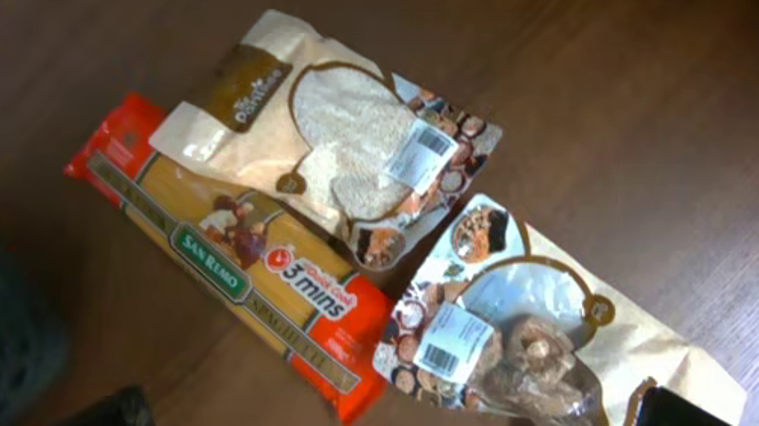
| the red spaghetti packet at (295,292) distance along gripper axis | 0.232 meters. |
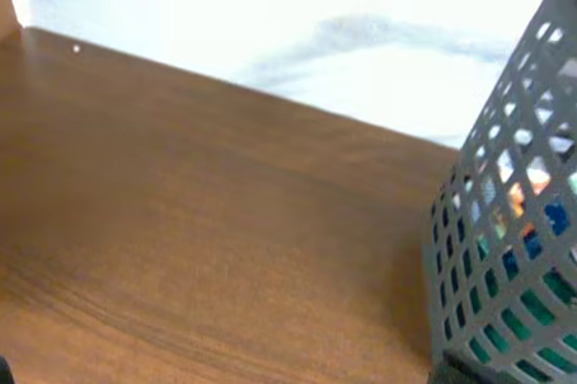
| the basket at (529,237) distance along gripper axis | 0.150 meters. |
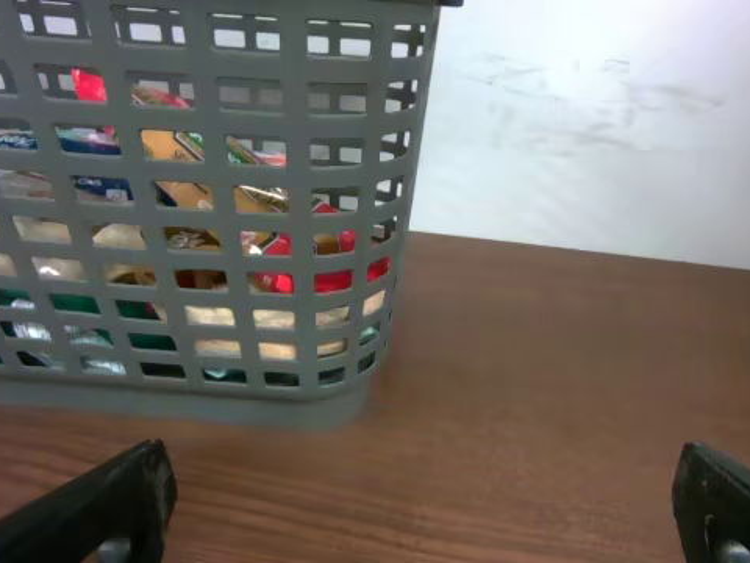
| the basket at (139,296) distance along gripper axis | 0.162 meters. |
